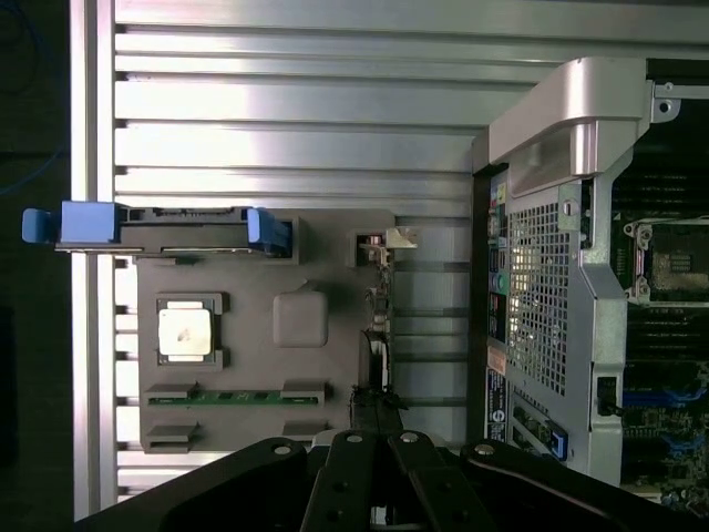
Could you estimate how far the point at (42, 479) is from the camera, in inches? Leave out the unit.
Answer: 49.2
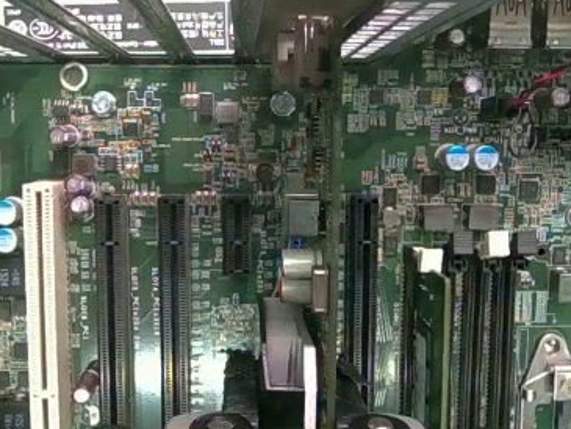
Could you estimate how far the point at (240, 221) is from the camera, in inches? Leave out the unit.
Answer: 7.9
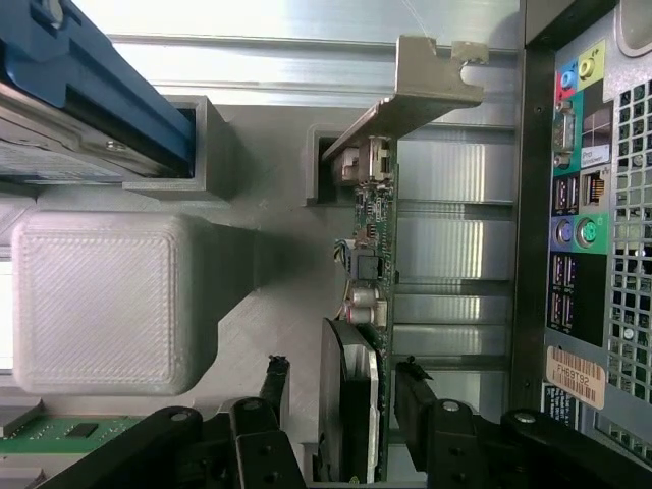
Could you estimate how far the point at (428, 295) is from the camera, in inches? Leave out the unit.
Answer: 8.2
